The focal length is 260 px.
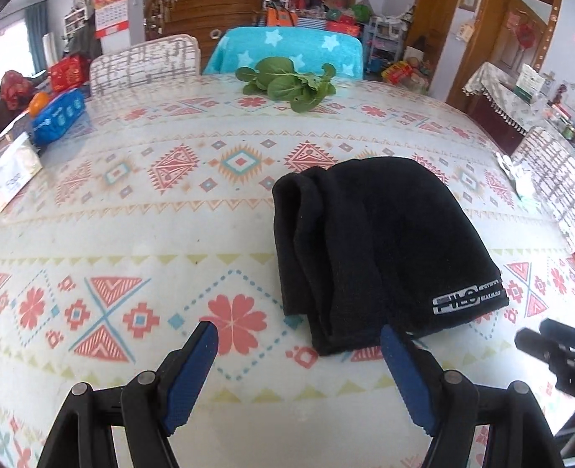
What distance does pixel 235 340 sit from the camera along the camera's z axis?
0.607ft

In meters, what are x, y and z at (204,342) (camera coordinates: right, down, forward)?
(-0.035, 0.044, 0.096)

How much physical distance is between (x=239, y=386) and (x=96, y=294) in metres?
0.164

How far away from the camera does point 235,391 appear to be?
0.524 ft

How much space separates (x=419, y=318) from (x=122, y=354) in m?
0.237

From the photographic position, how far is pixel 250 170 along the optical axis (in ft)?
1.029

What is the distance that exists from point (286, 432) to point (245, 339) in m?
0.079

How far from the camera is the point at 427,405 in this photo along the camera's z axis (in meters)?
0.056

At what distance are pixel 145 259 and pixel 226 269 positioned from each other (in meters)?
0.085

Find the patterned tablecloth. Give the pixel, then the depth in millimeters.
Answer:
(133, 234), 242 millimeters

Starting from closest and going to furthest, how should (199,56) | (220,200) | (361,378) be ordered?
(361,378), (220,200), (199,56)

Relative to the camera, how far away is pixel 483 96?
4.003 ft

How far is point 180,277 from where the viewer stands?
0.706 ft

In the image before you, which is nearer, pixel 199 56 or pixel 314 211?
pixel 314 211

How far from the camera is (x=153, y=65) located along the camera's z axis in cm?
59.7

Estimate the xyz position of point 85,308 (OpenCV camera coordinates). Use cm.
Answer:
(-19.7, 6.6, 18.4)

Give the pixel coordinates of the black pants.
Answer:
(377,241)

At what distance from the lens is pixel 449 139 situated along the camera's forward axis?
45.5cm

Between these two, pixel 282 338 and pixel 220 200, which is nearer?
pixel 282 338

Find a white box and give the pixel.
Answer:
(12, 170)

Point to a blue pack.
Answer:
(58, 115)
